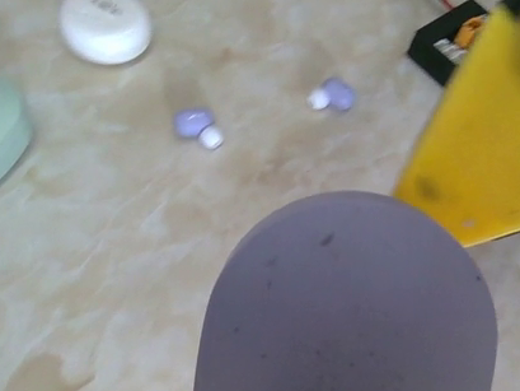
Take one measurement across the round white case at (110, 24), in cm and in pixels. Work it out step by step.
Actual span ≈ 4.8 cm
Opposite edges: (59, 24), (150, 24)
Apparent span = 150 - 59 = 91 px
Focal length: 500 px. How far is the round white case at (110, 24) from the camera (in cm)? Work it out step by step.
Distance from the camera = focal length · actual span / apparent span = 500 · 4.8 / 91 = 26.4 cm
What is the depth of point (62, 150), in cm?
25.8
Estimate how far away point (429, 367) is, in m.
0.064
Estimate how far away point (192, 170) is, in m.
0.269
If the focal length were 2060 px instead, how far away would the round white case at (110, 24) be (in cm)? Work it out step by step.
Distance from the camera = focal length · actual span / apparent span = 2060 · 4.8 / 91 = 108.7 cm
